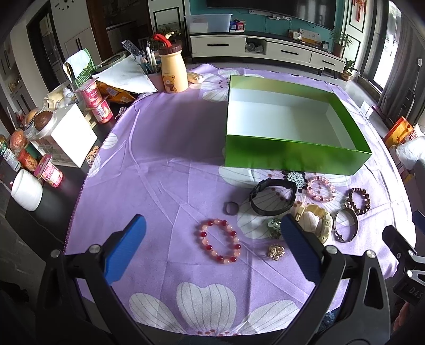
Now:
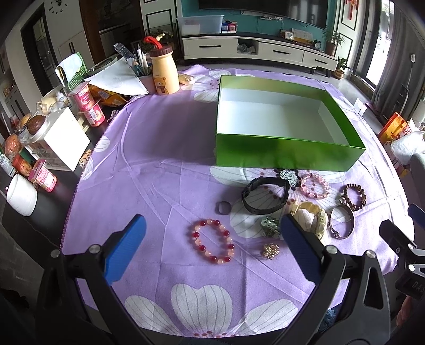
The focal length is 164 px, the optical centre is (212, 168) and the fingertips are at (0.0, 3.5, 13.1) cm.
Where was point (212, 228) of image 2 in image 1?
[219, 228]
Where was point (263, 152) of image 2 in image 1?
[271, 154]
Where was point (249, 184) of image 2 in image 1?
[256, 185]
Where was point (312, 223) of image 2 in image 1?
[317, 226]
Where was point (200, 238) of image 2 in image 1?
[207, 238]
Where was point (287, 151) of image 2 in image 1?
[294, 154]
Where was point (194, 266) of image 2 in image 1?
[200, 265]
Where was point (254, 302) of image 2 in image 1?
[257, 302]
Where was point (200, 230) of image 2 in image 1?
[207, 229]
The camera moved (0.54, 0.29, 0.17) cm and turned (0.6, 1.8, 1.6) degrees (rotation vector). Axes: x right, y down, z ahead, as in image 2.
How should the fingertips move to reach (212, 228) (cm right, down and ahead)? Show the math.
Match in image 1: (219, 228)
Lens distortion: small
Corrected for the turn = (219, 228) rotated by (-0.6, -1.8, -1.6) degrees = (216, 230)
Shift in x = 216 - 212 = 4 px, too small to triangulate
Estimated depth ≈ 21.7 cm
Right of the camera ≈ 0.0 cm
Down from the camera ≈ 8.4 cm
Offset = (right, down, depth) - fingertips = (0.0, 8.4, 21.7) - (0.0, 3.5, 13.1) = (0.0, 4.9, 8.6) cm
Between the fingers? no
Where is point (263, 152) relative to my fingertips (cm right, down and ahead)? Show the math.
Match in image 1: (271, 154)
Lens distortion: small
Corrected for the turn = (271, 154) rotated by (-0.6, -1.8, -1.6) degrees = (265, 154)
Shift in x = 265 - 263 = 2 px, too small to triangulate
Estimated depth ≈ 23.7 cm
Right of the camera ≈ 7.7 cm
Down from the camera ≈ -2.3 cm
Offset = (right, down, depth) - fingertips = (7.7, -2.3, 23.7) - (0.0, 3.5, 13.1) = (7.7, -5.8, 10.6) cm
Between the fingers? no
